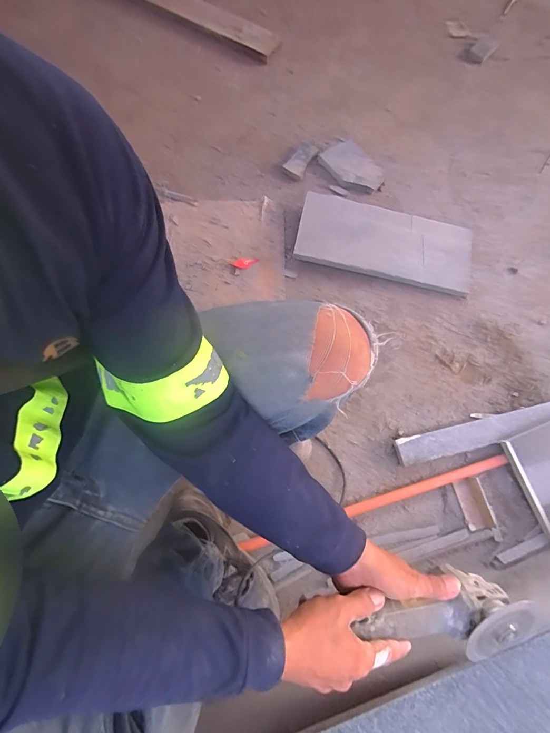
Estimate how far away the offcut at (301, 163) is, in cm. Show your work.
Edges: (310, 143), (290, 177)
Actual size ≈ 10.9 cm
Size in the image = √((310 - 290)² + (177 - 143)²) = 39 px
Focal length ≈ 360 px
Distance = focal length · actual size / size in the image = 360 · 10.9 / 39 = 100.6 cm
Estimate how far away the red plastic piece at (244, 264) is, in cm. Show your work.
Edges: (232, 262), (257, 262)
Actual size ≈ 6.3 cm
Size in the image = 257 - 232 = 25 px
Distance = focal length · actual size / size in the image = 360 · 6.3 / 25 = 90.7 cm
